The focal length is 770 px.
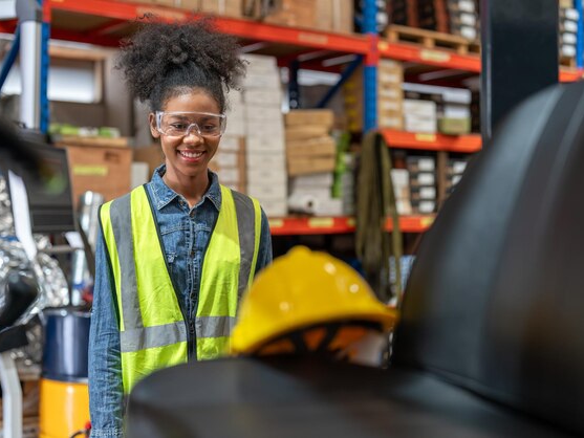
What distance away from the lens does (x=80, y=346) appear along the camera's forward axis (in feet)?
8.48

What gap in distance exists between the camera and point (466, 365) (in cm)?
96

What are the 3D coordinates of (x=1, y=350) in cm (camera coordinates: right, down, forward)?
(-83, 38, 221)

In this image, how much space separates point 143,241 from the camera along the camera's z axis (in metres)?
1.73

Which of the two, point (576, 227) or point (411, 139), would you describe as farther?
point (411, 139)

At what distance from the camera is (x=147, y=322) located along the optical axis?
171 centimetres

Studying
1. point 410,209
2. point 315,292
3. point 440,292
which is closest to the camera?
point 315,292

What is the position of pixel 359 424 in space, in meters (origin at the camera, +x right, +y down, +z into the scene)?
(0.07, 0.21, 0.77)

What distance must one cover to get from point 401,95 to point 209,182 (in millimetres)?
3432

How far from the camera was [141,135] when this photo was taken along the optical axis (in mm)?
4385

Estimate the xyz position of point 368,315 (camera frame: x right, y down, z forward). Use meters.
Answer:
(0.08, 0.11, 0.84)

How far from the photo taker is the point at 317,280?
82 cm

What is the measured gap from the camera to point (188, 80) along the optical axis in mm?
1840

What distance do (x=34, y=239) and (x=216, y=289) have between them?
4.58ft

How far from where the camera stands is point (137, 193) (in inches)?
71.1

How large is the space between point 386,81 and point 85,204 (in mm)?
2348

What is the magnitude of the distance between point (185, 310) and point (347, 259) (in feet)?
11.5

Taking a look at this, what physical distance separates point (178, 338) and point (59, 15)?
2864mm

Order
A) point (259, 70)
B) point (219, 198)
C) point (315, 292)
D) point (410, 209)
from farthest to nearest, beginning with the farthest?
point (410, 209)
point (259, 70)
point (219, 198)
point (315, 292)

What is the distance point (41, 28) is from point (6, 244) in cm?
104

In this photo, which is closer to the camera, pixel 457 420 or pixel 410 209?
pixel 457 420

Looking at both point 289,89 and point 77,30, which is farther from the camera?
point 289,89

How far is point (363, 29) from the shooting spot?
5.07 m
